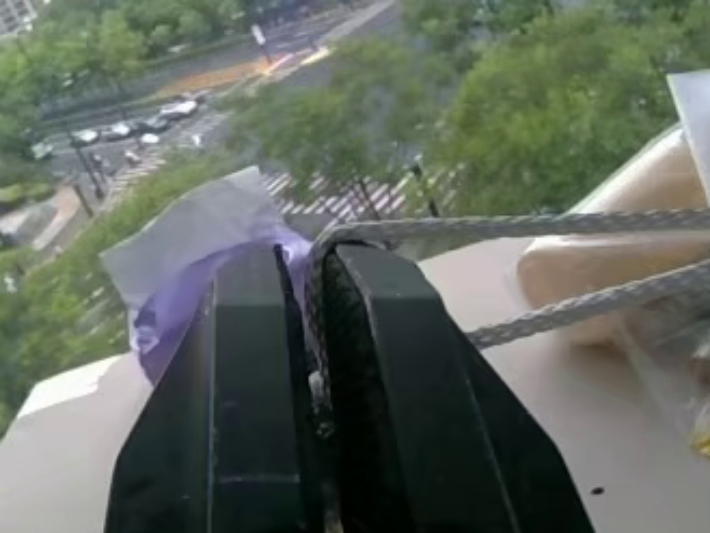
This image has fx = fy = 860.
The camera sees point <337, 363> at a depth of 3in.
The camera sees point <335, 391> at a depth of 3in.
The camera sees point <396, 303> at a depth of 3in.
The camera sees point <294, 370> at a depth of 3in.
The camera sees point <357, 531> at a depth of 3in.
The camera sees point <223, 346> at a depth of 3in.
